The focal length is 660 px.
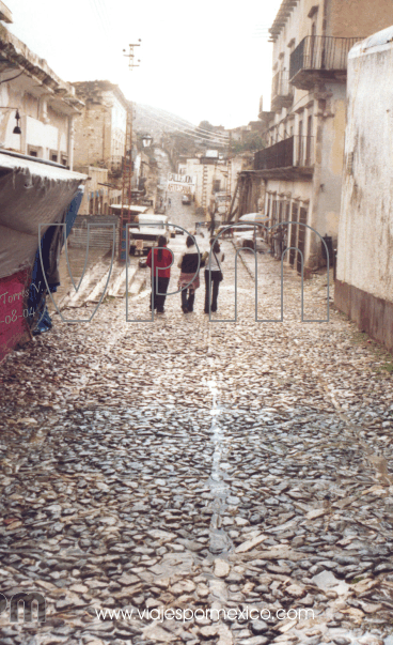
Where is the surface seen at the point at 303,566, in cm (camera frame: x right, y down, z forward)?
(52, 119, 329)

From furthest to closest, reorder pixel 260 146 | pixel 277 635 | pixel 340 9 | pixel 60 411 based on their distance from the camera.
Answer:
pixel 260 146, pixel 340 9, pixel 60 411, pixel 277 635

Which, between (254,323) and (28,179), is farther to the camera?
(254,323)

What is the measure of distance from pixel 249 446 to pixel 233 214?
2513cm

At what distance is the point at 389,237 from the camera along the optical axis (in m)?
8.25

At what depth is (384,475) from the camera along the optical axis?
4.44 meters

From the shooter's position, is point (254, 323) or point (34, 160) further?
point (254, 323)

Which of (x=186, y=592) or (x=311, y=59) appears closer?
(x=186, y=592)

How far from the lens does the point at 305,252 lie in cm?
1649

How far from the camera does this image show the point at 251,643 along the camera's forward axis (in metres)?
2.70

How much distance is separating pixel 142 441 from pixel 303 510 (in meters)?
1.47

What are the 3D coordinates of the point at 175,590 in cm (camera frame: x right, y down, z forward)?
(-10, 122, 306)

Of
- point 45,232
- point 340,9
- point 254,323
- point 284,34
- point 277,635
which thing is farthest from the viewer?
point 284,34

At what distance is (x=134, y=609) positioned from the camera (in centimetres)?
288

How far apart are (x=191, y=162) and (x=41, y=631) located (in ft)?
162

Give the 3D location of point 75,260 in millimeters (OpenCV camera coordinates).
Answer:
(-1845, -943, 9921)

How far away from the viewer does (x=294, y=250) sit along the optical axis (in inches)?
687

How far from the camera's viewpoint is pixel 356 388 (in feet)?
21.1

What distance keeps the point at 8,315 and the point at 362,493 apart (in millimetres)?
4081

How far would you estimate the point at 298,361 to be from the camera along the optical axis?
7.38 metres

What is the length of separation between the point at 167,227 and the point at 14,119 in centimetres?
805

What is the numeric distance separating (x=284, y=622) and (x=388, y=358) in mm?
5188

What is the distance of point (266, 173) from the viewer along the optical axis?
2224 centimetres
